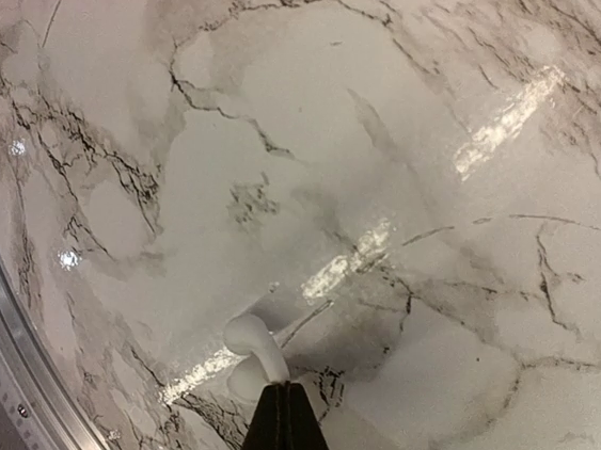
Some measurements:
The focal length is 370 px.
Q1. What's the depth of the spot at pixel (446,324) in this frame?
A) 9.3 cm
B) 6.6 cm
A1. A)

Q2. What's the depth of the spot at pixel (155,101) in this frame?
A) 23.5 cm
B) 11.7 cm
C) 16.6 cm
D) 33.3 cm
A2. B)

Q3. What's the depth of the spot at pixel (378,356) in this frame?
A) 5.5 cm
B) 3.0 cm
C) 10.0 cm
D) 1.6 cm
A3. C)

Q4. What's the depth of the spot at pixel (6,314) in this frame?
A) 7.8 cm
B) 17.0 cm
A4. B)

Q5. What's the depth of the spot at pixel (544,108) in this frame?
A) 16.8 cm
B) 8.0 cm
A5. B)

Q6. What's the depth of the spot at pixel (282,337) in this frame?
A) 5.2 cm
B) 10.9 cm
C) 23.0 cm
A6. B)

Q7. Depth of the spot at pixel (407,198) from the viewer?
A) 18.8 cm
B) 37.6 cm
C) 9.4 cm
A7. C)

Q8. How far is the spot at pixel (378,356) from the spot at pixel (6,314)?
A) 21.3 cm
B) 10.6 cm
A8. A)

